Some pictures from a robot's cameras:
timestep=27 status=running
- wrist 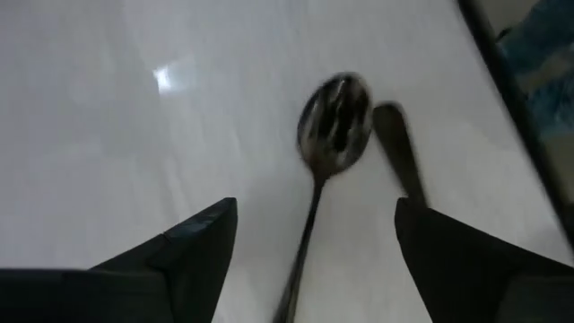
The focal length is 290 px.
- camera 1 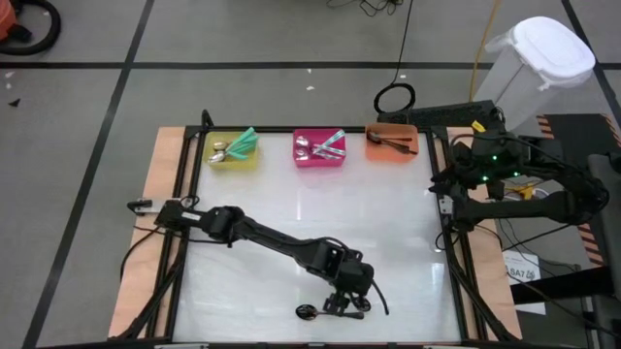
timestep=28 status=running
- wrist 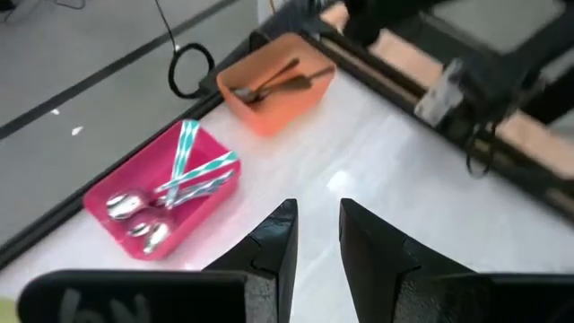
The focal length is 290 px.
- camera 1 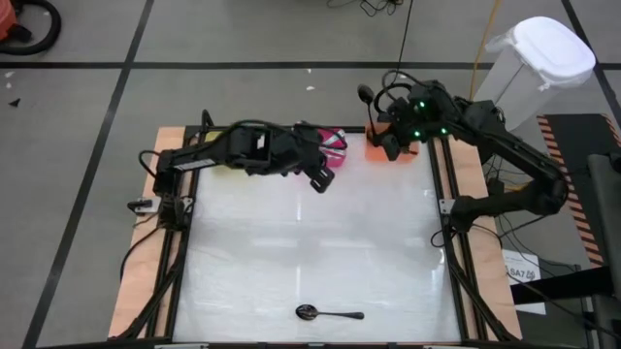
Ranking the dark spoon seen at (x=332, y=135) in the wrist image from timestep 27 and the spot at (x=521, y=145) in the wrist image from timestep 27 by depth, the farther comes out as the spot at (x=521, y=145) in the wrist image from timestep 27.
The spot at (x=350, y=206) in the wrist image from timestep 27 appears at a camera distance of 16.3 cm.
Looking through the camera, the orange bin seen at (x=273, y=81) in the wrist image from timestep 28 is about 56.6 cm away.
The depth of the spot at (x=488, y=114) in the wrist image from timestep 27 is 17.4 cm.
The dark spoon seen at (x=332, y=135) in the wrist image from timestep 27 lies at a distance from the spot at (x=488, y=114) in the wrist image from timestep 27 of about 10.3 cm.
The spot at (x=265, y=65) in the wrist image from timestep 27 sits 17.1 cm from the camera.
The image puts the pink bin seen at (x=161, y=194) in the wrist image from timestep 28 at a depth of 43.5 cm.
